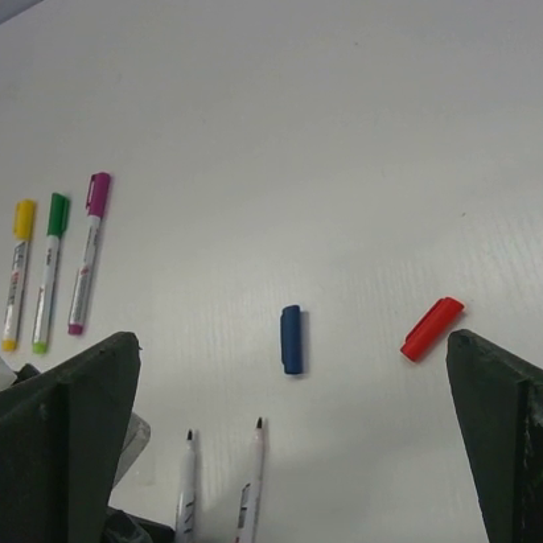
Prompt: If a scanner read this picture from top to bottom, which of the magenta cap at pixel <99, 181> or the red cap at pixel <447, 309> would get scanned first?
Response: The magenta cap

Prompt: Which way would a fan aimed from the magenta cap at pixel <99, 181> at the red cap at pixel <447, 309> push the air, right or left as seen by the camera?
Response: Right

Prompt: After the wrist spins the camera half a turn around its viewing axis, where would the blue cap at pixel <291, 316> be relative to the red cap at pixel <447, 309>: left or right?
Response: Right

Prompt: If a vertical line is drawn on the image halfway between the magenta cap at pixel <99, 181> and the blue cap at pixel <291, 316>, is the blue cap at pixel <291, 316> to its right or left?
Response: Right

